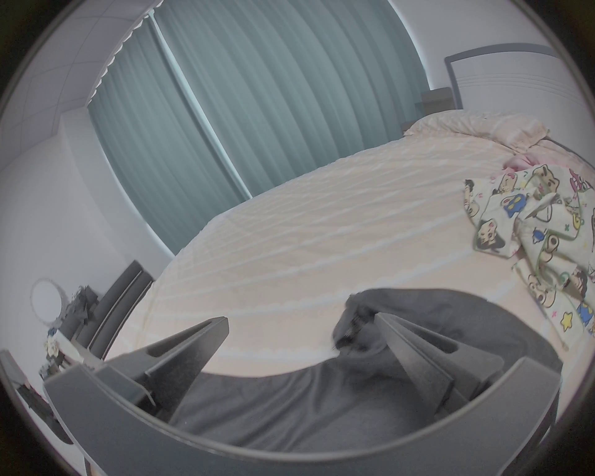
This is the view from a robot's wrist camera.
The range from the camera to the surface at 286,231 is 452 millimeters.
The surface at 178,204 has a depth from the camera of 1484 millimeters.
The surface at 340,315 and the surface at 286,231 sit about 298 millimeters from each other.
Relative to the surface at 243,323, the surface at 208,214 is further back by 1295 millimeters.
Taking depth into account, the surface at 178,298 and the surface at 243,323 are 335 millimeters apart.
